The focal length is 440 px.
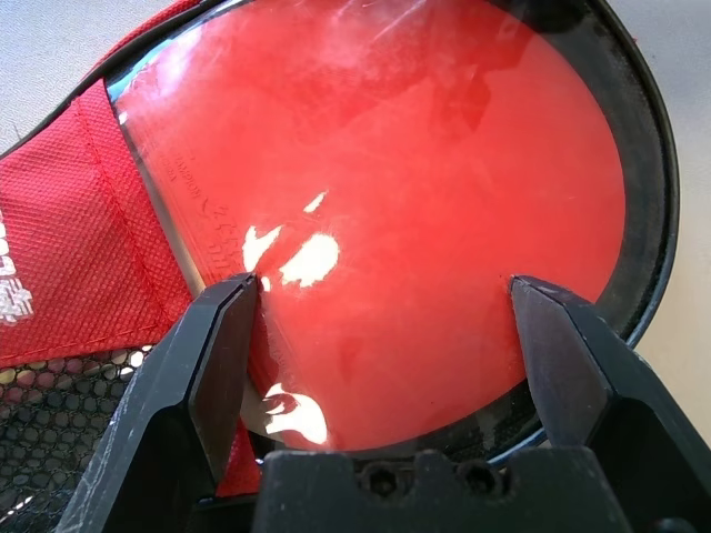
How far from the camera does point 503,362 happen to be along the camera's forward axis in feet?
0.374

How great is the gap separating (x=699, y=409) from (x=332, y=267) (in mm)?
101

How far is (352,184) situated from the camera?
0.127 m

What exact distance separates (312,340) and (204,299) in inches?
1.20

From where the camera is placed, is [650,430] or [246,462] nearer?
[650,430]

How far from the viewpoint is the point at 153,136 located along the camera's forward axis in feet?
0.417

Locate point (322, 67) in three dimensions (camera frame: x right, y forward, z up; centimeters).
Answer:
(-0.9, 13.8, 6.3)

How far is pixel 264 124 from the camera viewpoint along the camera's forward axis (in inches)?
5.18

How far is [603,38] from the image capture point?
14.5 centimetres

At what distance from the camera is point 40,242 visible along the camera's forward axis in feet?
0.365

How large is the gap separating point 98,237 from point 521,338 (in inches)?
4.44

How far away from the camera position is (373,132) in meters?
0.132

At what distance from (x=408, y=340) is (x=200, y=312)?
0.053 metres

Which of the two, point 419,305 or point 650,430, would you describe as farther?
point 419,305

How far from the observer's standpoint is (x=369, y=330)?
11.5 centimetres

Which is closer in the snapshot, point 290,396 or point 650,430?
point 650,430

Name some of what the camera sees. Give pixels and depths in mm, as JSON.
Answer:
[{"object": "red rubber paddle", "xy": [390, 210], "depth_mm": 125}]

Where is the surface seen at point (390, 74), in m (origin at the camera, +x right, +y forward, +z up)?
(0.013, 0.138, 0.061)
